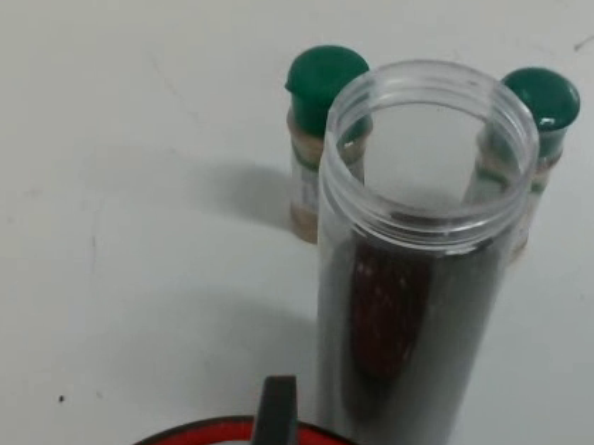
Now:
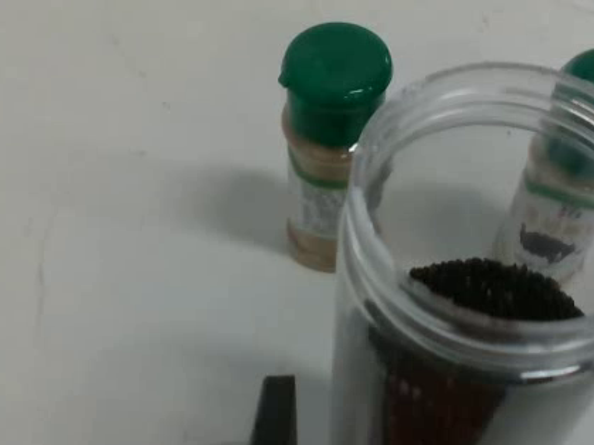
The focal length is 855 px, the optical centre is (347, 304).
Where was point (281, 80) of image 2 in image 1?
[287, 86]
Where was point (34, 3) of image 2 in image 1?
[89, 33]
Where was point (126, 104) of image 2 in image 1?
[163, 113]
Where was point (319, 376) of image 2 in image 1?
[308, 321]
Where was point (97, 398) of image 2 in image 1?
[137, 335]
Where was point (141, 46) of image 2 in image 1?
[175, 68]
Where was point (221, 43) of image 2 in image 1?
[241, 67]
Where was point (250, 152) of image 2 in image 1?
[262, 152]
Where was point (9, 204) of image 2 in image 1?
[68, 188]
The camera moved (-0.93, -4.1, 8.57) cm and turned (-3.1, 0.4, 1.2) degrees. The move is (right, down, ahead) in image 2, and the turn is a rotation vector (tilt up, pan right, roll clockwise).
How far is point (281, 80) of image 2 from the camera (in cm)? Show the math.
Same point in image 1: (287, 86)
Lens distortion: small
Corrected for the turn = (287, 86) rotated by (3.1, -0.4, -1.2) degrees = (275, 37)
Disparity in y = 37 - 80 = -43 px
Pixels from centre = 37 - 304 = -267 px
Depth = (focal length * move down - pixels from centre * move ahead) / disparity = (855 * (-4.1) - (-267) * 8.57) / (-43) = (-3505.5 - (-2288.19)) / (-43) = -1217.31 / (-43) = 28.3 cm
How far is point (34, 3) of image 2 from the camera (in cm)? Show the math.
Same point in image 1: (89, 33)
Lens distortion: small
Corrected for the turn = (89, 33) rotated by (3.1, -0.4, -1.2) degrees = (71, -14)
Disparity in x = 71 - 34 = 37 px
Pixels from centre = 71 - 347 = -276 px
Depth = (focal length * move right - pixels from centre * move ahead) / disparity = (855 * (-0.93) - (-276) * 8.57) / 37 = (-795.15 - (-2365.32)) / 37 = 1570.17 / 37 = 42.4 cm
